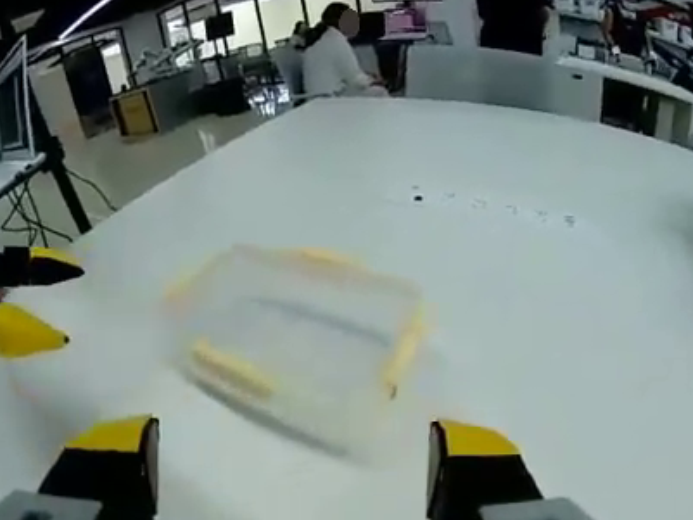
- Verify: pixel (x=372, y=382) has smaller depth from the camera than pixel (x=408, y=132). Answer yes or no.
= yes
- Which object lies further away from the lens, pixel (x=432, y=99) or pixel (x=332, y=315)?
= pixel (x=432, y=99)
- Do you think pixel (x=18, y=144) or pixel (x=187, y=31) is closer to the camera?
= pixel (x=18, y=144)
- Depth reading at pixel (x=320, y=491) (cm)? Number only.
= 19.8
